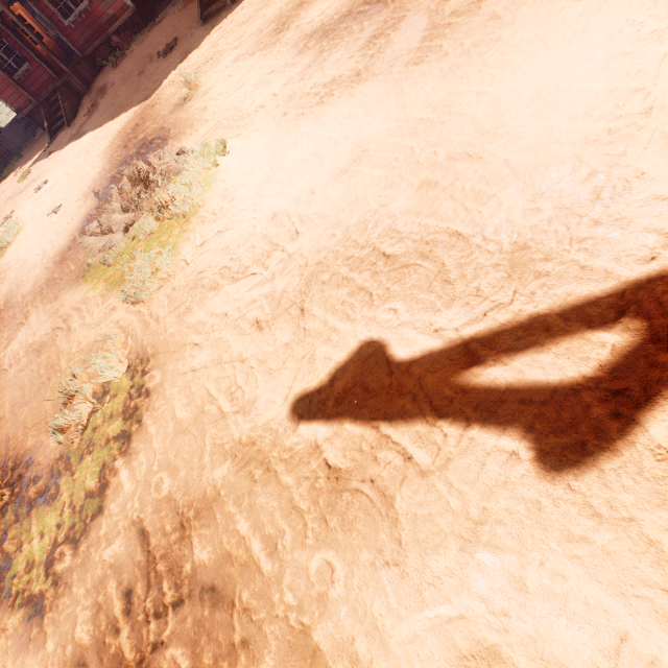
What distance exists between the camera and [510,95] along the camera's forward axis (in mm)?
2465

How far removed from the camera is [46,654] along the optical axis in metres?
2.14

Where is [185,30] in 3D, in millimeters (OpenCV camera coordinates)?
(-4425, -9021, 9938)

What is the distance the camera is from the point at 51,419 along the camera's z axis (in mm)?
3461

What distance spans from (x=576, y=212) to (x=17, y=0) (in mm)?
27795

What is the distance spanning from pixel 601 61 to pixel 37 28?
21289mm

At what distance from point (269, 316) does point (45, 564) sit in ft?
8.32

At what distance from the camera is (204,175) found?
4.45m

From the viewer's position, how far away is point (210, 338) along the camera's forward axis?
2830 millimetres

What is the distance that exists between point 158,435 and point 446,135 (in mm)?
3236

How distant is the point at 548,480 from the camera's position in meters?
1.37

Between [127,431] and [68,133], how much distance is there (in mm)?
14614

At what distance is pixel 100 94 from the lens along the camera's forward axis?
11.8 metres

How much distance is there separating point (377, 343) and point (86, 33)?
1903 centimetres

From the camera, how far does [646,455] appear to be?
1.25m

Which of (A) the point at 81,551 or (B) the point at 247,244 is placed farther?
(B) the point at 247,244

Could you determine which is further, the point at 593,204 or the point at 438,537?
the point at 593,204

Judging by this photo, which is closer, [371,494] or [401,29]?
[371,494]

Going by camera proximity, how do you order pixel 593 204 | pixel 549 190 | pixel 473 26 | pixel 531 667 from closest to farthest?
1. pixel 531 667
2. pixel 593 204
3. pixel 549 190
4. pixel 473 26

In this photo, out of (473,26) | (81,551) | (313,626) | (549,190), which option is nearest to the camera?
(313,626)

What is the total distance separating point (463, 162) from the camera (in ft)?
7.86

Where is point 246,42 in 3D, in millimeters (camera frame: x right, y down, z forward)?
(-1654, -5537, 6340)

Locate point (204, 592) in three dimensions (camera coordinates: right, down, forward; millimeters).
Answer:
(-717, 1425, 1842)
